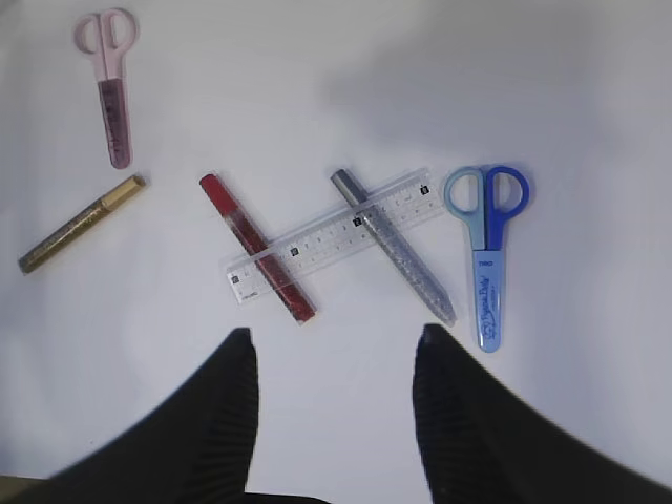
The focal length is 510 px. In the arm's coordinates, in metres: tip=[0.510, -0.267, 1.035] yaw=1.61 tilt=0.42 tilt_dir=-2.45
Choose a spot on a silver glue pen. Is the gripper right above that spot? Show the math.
Silver glue pen: at (394, 247)
Going straight down, the gripper lands at: (418, 233)
Offset right in the picture ≈ -0.015 m
Offset up in the picture ≈ -0.008 m
Picture right, in the arm's axes = (cos(yaw), sin(yaw)) = (cos(1.61), sin(1.61)) = (-0.039, 0.999)
Picture up, in the arm's axes = (-sin(yaw), cos(yaw)) = (-0.999, -0.039)
Move = offset right · picture right + offset up · picture up = -0.015 · (-0.039, 0.999) + (-0.008) · (-0.999, -0.039) = (0.009, -0.015) m
Target = tip + move = (0.510, -0.267) + (0.009, -0.015) = (0.519, -0.282) m
Length of the move = √(0.009² + (-0.015)²) = 0.017 m
Lined up (within 0.02 m)? 0.017 < 0.02, so yes
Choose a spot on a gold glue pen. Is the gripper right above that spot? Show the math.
Gold glue pen: at (79, 223)
Going straight down, the gripper lands at: (418, 233)
Offset right in the picture ≈ -0.266 m
Offset up in the picture ≈ 0.004 m
Picture right, in the arm's axes = (cos(yaw), sin(yaw)) = (cos(1.61), sin(1.61)) = (-0.039, 0.999)
Picture up, in the arm's axes = (-sin(yaw), cos(yaw)) = (-0.999, -0.039)
Move = offset right · picture right + offset up · picture up = -0.266 · (-0.039, 0.999) + 0.004 · (-0.999, -0.039) = (0.006, -0.266) m
Target = tip + move = (0.510, -0.267) + (0.006, -0.266) = (0.516, -0.533) m
Length of the move = √(0.006² + (-0.266)²) = 0.266 m
Lined up (within 0.02 m)? 0.266 ≥ 0.02, so no
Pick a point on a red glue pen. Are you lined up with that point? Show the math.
Red glue pen: at (257, 247)
Going straight down, the gripper lands at: (418, 233)
Offset right in the picture ≈ -0.115 m
Offset up in the picture ≈ -0.010 m
Picture right, in the arm's axes = (cos(yaw), sin(yaw)) = (cos(1.61), sin(1.61)) = (-0.039, 0.999)
Picture up, in the arm's axes = (-sin(yaw), cos(yaw)) = (-0.999, -0.039)
Move = offset right · picture right + offset up · picture up = -0.115 · (-0.039, 0.999) + (-0.010) · (-0.999, -0.039) = (0.014, -0.114) m
Target = tip + move = (0.510, -0.267) + (0.014, -0.114) = (0.524, -0.381) m
Length of the move = √(0.014² + (-0.114)²) = 0.115 m
Lined up (within 0.02 m)? 0.115 ≥ 0.02, so no
